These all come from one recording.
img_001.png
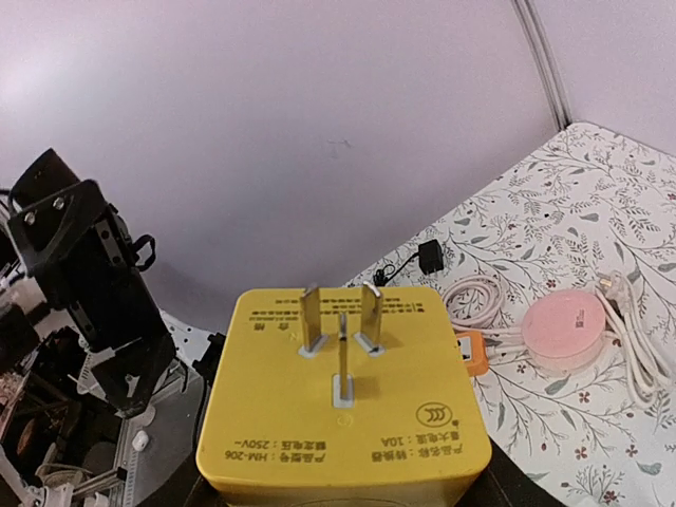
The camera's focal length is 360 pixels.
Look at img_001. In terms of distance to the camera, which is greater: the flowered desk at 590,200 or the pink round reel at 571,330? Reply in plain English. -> the flowered desk
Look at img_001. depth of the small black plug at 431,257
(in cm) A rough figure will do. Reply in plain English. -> About 56 centimetres from the camera.
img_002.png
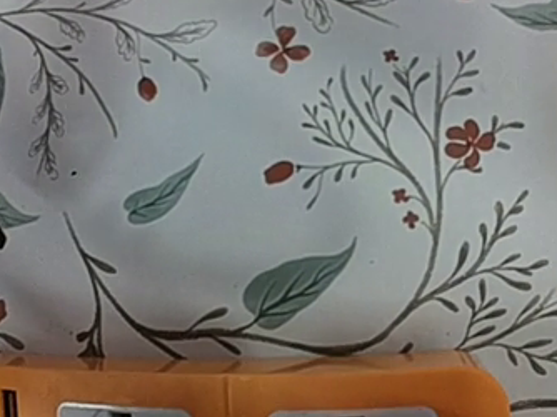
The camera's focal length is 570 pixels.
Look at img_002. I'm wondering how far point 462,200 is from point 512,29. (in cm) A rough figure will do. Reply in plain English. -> It comes to 5 centimetres.
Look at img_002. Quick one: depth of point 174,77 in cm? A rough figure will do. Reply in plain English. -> Point 174,77 sits about 16 centimetres away.
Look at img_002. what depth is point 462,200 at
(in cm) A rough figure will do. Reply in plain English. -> Its depth is about 14 centimetres.
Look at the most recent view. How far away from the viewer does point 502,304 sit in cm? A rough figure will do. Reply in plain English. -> About 13 centimetres from the camera.
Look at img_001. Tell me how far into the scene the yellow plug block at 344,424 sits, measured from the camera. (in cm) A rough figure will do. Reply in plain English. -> Approximately 7 centimetres.
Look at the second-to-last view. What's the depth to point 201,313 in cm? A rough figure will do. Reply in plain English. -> That's 72 centimetres.
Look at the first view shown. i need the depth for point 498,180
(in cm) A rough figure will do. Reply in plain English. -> 63 centimetres or so.
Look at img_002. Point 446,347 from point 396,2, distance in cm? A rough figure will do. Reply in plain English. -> Roughly 10 centimetres in a straight line.
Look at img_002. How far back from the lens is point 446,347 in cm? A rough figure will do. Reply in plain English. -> Close to 13 centimetres.
